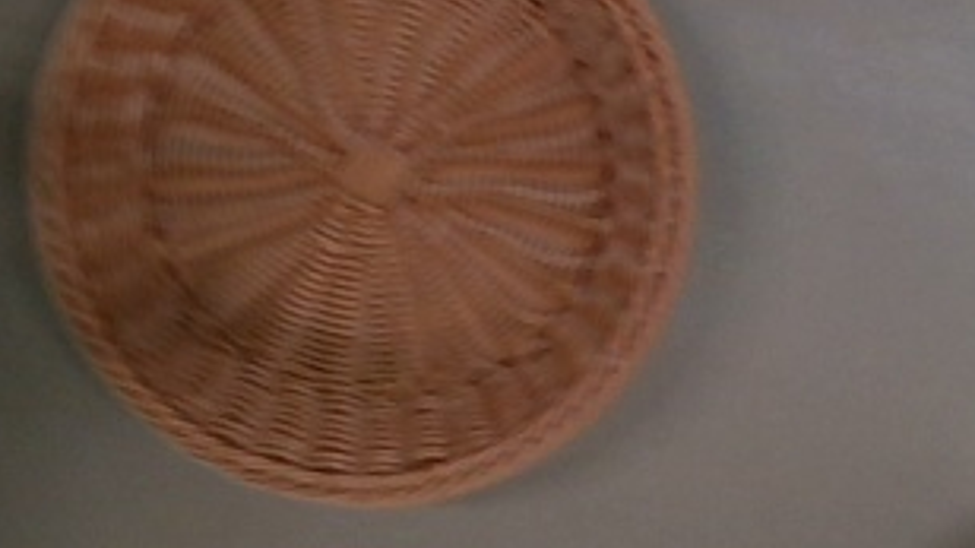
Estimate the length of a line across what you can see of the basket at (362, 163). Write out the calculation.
True size ≈ 29.4 cm
Edge pixels: (33, 175), (694, 175)
Apparent size = 694 - 33 = 661 px
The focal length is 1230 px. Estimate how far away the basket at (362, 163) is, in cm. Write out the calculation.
Depth = focal length · true size / apparent size = 1230 · 29.4 / 661 = 54.7 cm
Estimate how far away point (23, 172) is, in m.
0.591
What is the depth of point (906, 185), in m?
0.605
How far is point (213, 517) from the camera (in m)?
0.609
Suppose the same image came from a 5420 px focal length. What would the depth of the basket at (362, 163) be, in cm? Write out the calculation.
Depth = focal length · true size / apparent size = 5420 · 29.4 / 661 = 241.1 cm
